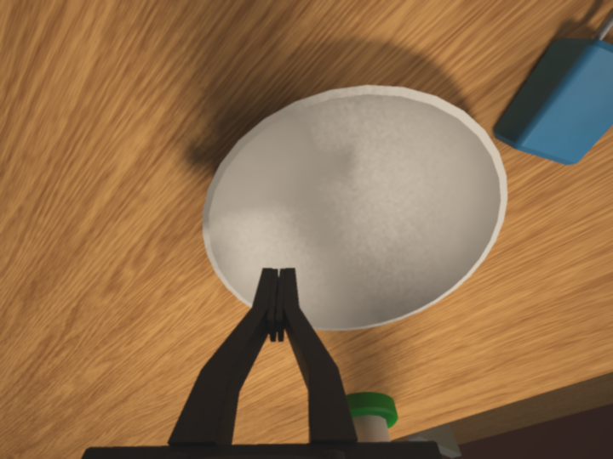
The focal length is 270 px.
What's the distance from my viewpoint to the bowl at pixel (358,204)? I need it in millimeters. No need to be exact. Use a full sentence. The estimated depth of the bowl at pixel (358,204) from the camera is 169 mm.
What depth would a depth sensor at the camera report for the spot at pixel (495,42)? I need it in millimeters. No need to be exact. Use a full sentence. The distance between the camera and the spot at pixel (495,42) comes out to 124 mm.
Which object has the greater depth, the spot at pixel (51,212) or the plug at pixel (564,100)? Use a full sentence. Of the spot at pixel (51,212) and the plug at pixel (564,100), the more distant from the viewpoint is the spot at pixel (51,212).
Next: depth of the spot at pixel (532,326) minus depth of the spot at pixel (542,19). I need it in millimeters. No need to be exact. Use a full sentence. The depth gap between the spot at pixel (542,19) and the farther spot at pixel (532,326) is 145 mm.
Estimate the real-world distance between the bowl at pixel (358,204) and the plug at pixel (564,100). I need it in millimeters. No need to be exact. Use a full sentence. Measured in 3D, the distance from the bowl at pixel (358,204) to the plug at pixel (564,100) is 103 mm.
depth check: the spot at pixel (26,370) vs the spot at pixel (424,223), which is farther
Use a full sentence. Of the spot at pixel (26,370) and the spot at pixel (424,223), the more remote from the camera is the spot at pixel (26,370).
